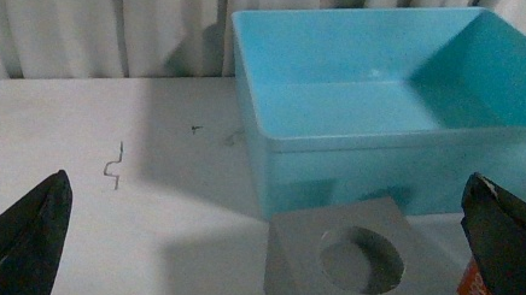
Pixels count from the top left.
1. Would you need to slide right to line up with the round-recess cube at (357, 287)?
yes
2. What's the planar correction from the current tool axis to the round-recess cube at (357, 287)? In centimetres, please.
7.9 centimetres right, 18.7 centimetres down
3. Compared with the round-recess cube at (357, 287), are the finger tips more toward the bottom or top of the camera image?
top
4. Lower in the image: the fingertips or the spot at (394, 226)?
the spot at (394, 226)
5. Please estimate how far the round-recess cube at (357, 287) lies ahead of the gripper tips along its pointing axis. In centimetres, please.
11.1 centimetres
